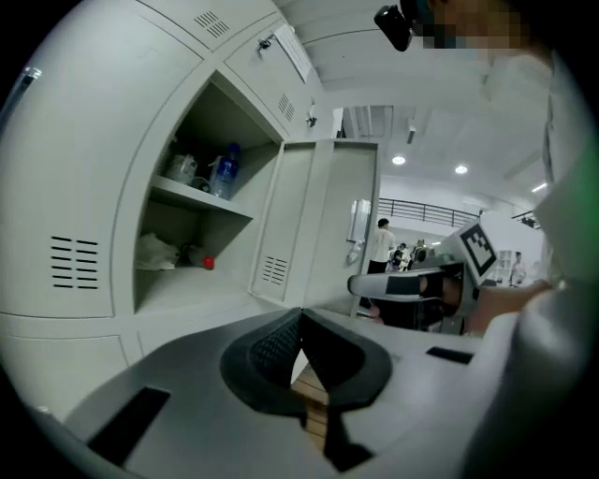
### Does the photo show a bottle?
Yes.

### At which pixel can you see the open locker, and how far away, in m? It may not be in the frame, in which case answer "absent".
column 193, row 126, 0.294 meters

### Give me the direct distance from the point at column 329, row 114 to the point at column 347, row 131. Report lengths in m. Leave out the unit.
4.734

